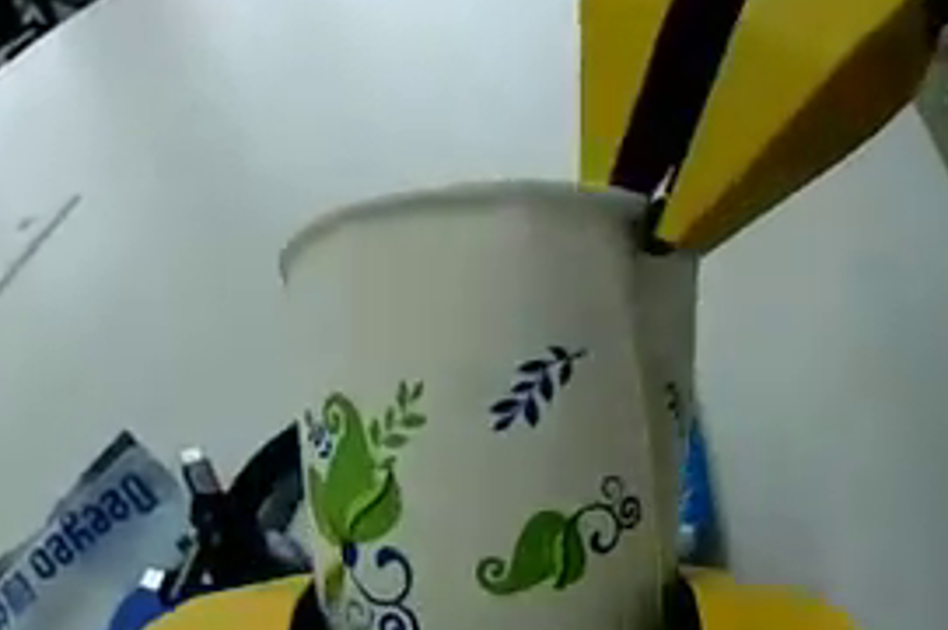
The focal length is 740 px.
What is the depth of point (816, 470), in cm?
21.7
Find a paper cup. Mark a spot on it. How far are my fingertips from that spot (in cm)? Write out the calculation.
Where the fingertips would meet: pixel (457, 556), depth ~ 12.4 cm
Paper cup: pixel (487, 334), depth ~ 9.1 cm
Ahead = object depth - fingertip depth = 9.1 - 12.4 = -3.3 cm
Right of the fingertips ~ 0.5 cm
Down from the fingertips ~ -4.3 cm
Distance = sqrt(ahead**2 + right**2 + down**2) = sqrt((-3.3)**2 + 0.5**2 + (-4.3)**2) = 5.4 cm
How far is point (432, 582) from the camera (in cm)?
8.8
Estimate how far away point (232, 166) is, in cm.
47.4
